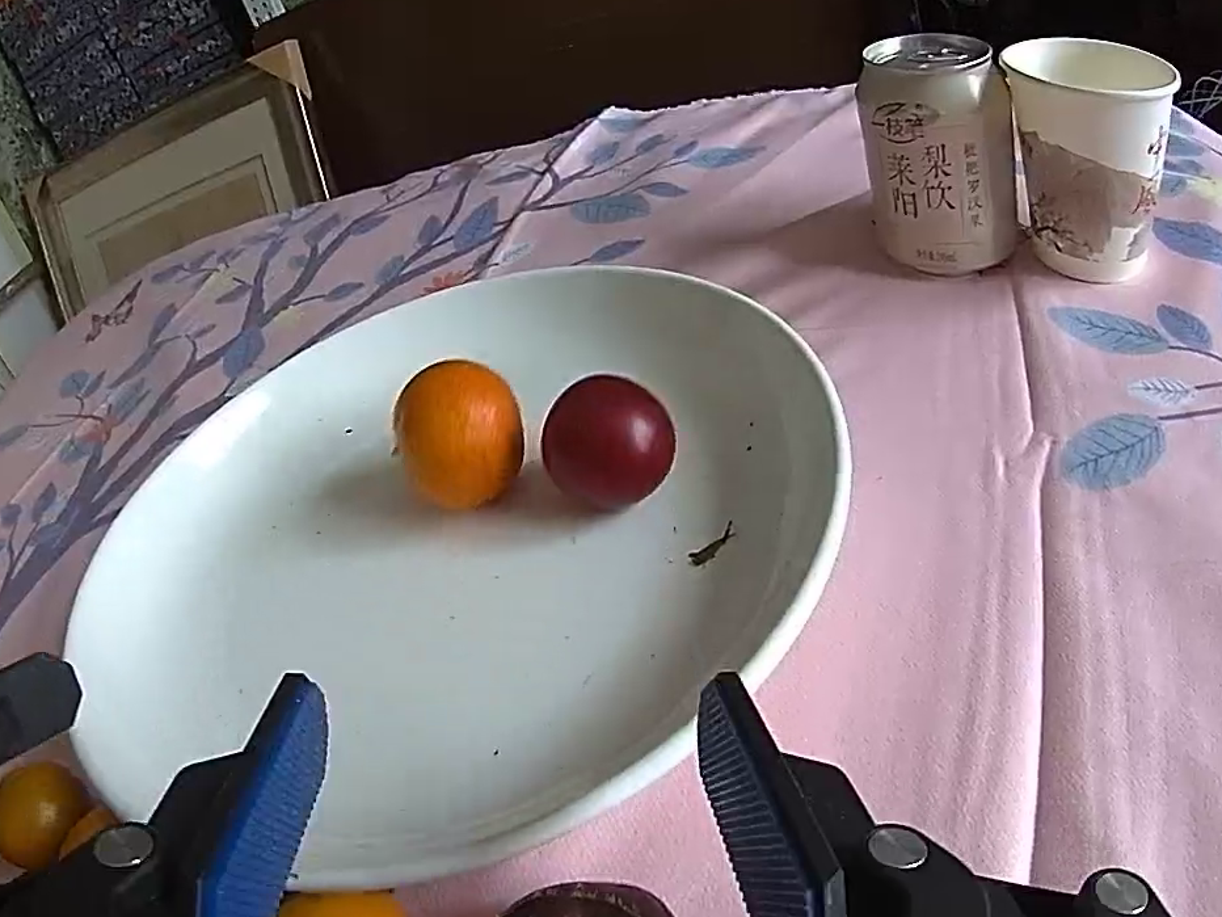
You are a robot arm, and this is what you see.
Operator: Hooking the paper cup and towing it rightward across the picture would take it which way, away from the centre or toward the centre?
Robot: Away from the centre.
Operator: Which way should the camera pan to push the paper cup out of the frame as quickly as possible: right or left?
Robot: Left.
